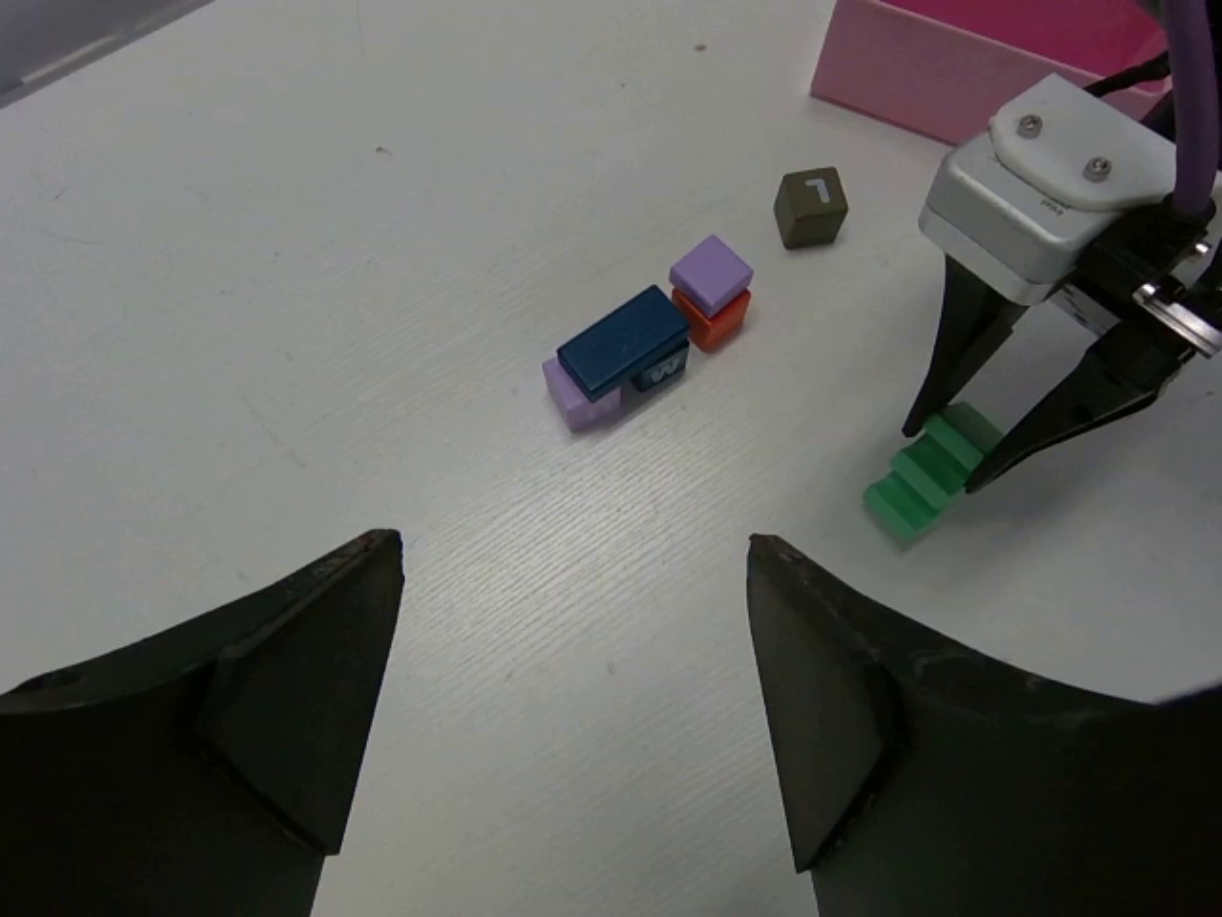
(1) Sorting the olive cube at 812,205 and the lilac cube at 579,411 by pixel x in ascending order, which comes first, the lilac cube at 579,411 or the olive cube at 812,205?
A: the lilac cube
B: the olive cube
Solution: A
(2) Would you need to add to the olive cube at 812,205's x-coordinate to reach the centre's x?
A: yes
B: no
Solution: B
